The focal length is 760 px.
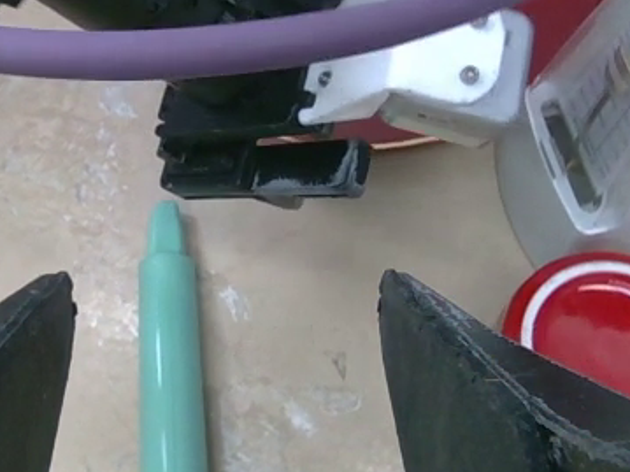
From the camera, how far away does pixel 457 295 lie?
0.42 metres

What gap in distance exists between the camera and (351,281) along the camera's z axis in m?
0.43

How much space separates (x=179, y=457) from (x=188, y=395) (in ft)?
0.10

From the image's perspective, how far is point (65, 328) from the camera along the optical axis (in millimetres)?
134

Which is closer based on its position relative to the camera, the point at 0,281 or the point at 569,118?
the point at 569,118

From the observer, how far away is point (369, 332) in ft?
1.36

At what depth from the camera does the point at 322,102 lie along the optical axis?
0.870 feet

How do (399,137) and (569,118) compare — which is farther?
(399,137)

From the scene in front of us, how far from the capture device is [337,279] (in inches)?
16.83

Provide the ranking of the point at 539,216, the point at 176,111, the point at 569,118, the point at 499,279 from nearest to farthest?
1. the point at 176,111
2. the point at 569,118
3. the point at 539,216
4. the point at 499,279

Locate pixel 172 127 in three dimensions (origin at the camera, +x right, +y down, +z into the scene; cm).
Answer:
(-6.0, -4.6, 31.6)

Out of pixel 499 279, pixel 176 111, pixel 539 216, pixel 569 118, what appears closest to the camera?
pixel 176 111

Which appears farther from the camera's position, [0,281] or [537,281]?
[0,281]

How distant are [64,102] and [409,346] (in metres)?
0.41

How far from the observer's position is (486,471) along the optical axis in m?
0.09

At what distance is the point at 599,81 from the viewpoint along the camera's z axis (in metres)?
0.33

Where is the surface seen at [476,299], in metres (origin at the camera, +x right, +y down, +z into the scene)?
(0.083, 0.033, 0.416)

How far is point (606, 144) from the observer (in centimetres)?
33.8

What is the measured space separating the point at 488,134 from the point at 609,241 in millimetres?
137

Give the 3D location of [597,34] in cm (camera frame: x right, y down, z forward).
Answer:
(11.3, -8.2, 31.7)

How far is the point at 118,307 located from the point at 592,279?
254mm

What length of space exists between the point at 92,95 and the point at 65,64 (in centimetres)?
36.9

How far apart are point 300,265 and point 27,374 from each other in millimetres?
323
